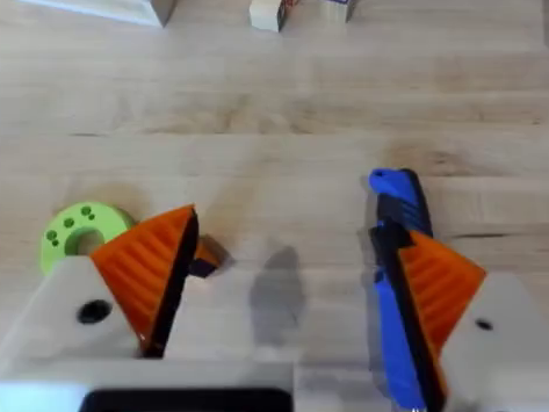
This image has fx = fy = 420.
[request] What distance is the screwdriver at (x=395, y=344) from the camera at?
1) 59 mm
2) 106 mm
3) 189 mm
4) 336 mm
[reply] 4
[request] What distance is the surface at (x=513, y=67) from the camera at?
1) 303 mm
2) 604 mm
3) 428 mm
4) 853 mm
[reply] 3
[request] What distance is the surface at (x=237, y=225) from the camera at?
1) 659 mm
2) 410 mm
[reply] 2
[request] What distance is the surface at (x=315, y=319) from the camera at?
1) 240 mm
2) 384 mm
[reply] 2
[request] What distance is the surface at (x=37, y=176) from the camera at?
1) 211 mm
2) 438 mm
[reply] 2
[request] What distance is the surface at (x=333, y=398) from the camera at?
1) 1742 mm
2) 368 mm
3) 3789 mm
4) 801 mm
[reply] 2
